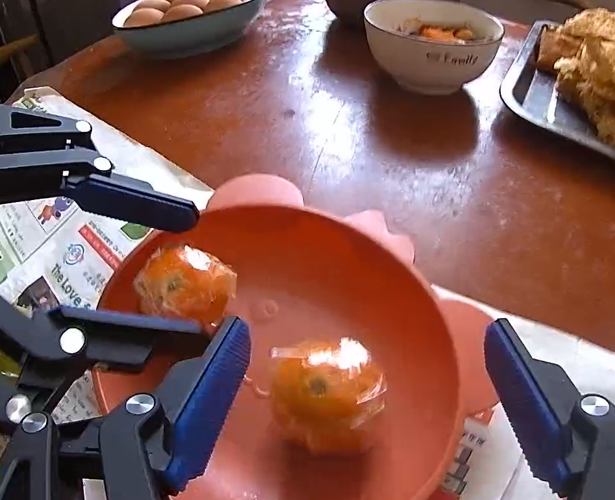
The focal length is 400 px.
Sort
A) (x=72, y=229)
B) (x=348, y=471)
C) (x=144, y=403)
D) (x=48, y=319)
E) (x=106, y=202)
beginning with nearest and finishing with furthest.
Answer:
(x=144, y=403), (x=48, y=319), (x=348, y=471), (x=106, y=202), (x=72, y=229)

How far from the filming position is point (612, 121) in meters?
0.230

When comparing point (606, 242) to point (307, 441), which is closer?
point (307, 441)

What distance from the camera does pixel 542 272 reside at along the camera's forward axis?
18.3 cm

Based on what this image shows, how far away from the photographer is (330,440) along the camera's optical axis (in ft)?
0.389

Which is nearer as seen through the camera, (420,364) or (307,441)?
(307,441)

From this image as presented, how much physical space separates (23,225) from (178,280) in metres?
0.175

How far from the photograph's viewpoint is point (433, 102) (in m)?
0.288

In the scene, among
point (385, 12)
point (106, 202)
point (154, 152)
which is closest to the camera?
point (106, 202)

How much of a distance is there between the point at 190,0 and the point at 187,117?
0.587ft

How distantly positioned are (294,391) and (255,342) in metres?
0.052

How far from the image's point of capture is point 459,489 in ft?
0.406

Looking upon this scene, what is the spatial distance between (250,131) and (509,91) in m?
0.201

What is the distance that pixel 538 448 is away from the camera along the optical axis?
0.229 feet

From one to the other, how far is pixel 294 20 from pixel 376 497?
0.477 meters

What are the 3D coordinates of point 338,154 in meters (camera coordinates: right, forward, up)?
(0.019, 0.252, 0.061)

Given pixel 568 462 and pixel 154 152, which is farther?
pixel 154 152

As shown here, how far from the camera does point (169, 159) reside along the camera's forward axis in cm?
26.2

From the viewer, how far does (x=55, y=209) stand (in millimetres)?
237

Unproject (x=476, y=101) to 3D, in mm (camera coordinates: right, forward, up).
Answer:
(136, 287, 121)

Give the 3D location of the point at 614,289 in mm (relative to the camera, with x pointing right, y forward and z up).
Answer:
(165, 169, -25)

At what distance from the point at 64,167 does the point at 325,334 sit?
130mm

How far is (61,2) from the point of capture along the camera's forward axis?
73.3cm
